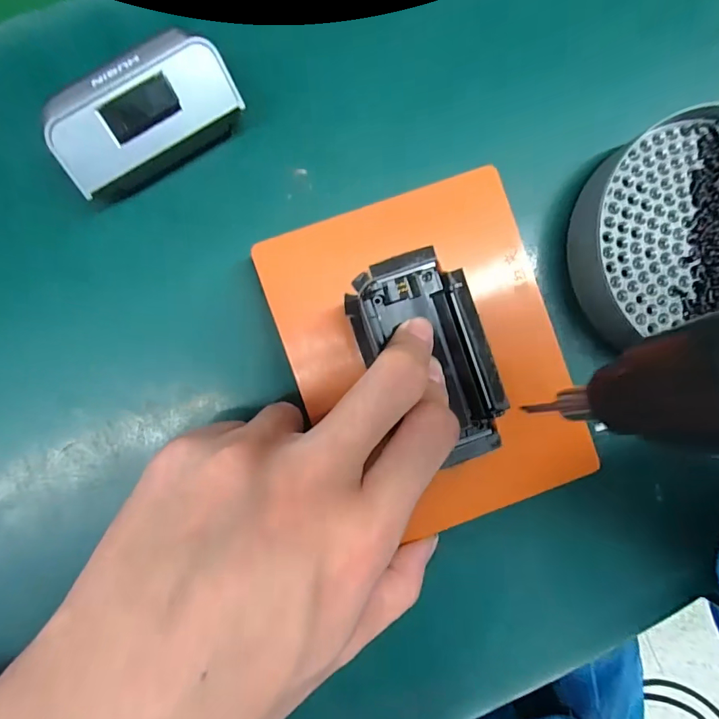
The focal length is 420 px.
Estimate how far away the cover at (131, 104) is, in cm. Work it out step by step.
Edge pixels: (57, 163), (226, 66)
True size: about 8.1 cm
Size in the image = sqrt((226 - 57)^2 + (163 - 66)^2) = 195 px
Depth = focal length * true size / size in the image = 420 * 8.1 / 195 = 17.4 cm
